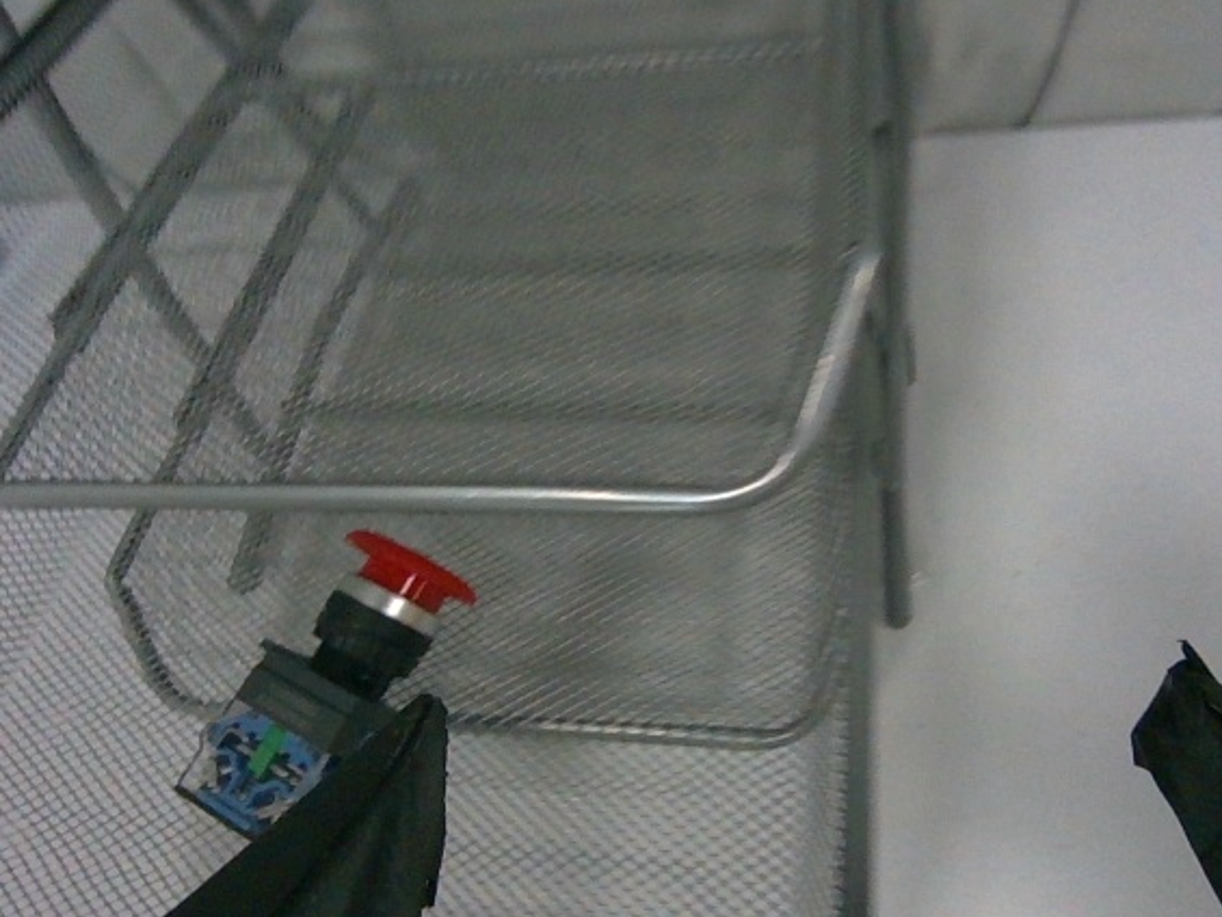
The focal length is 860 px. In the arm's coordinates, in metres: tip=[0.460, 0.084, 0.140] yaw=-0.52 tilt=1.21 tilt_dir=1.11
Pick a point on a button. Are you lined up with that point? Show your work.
Button: pixel (325, 671)
Spot straight below the gripper: below the image
Offset right in the image ≈ -0.127 m
Offset up in the image ≈ 0.068 m
Image right, in the arm's axes = (cos(yaw), sin(yaw)) = (cos(-0.52), sin(-0.52)) = (0.868, -0.497)
Image up, in the arm's axes = (-sin(yaw), cos(yaw)) = (0.497, 0.868)
Move = offset right × image right + offset up × image up = -0.127 × (0.868, -0.497) + 0.068 × (0.497, 0.868) = (-0.076, 0.122) m
Target = tip + move = (0.460, 0.084) + (-0.076, 0.122) = (0.384, 0.206) m
Length of the move = √((-0.076)² + 0.122²) = 0.144 m
Lined up (within 0.02 m)? 0.144 ≥ 0.02, so no
